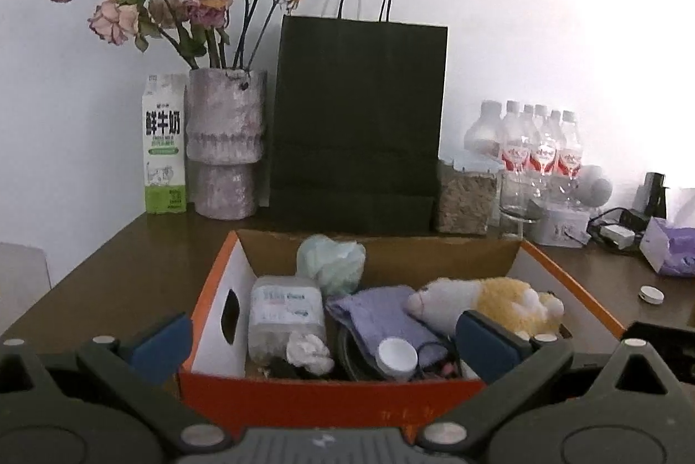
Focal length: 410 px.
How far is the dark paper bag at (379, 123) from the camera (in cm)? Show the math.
Real size ≈ 24.9 cm
Edge pixels: (274, 116), (439, 127)
Size in the image = √((439 − 274)² + (127 − 116)²) = 165 px
Distance = focal length × real size / size in the image = 410 × 24.9 / 165 = 61.9 cm
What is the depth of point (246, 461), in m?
0.052
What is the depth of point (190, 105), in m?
0.623
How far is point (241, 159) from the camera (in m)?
0.634
